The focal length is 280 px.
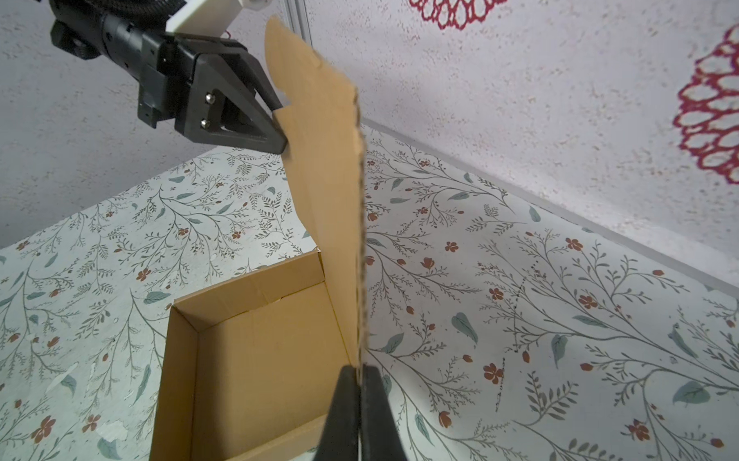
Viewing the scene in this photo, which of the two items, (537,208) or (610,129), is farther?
(537,208)

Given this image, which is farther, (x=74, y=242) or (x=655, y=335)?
(x=74, y=242)

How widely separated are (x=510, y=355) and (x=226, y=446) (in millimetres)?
270

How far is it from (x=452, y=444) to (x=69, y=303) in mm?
478

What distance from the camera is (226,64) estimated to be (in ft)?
0.64

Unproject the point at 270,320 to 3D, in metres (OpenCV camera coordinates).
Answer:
(-0.113, 0.095, 0.308)

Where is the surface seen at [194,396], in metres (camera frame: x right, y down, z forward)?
(-0.171, 0.150, 0.261)

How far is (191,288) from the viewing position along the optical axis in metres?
0.35

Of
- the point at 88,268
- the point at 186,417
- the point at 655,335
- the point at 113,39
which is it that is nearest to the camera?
the point at 113,39

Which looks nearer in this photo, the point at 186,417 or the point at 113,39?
the point at 113,39

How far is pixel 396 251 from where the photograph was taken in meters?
0.36

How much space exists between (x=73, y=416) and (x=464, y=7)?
0.63 metres

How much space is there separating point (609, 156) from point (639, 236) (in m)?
0.11

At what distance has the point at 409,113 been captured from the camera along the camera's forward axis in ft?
1.77

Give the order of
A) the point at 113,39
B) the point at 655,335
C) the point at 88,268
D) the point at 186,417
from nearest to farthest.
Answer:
the point at 113,39
the point at 186,417
the point at 655,335
the point at 88,268

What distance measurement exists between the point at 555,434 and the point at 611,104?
1.093 feet

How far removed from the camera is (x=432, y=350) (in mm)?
280

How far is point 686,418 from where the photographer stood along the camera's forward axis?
0.768ft

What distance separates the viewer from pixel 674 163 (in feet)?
1.04

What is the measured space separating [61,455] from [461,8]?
64.0 cm

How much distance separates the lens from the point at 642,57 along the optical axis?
29.0 centimetres

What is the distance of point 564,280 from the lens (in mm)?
321

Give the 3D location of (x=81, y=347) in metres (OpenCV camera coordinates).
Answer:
(-0.330, 0.125, 0.303)
